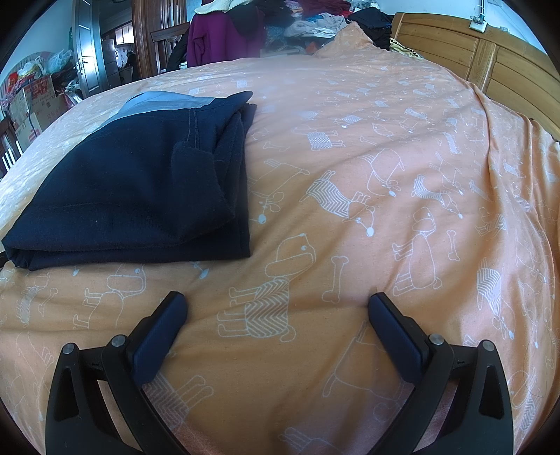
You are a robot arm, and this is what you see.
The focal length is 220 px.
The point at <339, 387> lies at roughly 70 millimeters from the camera.
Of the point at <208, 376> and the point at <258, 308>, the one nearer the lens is the point at <208, 376>.
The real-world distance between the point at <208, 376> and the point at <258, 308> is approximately 39 millimeters.
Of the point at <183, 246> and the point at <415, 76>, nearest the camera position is the point at <183, 246>.
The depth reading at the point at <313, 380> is 73 millimeters.
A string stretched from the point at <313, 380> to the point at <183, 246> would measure 85 millimeters.
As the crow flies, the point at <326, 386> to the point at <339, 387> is 6 millimeters.
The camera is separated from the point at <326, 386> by 71 millimeters.
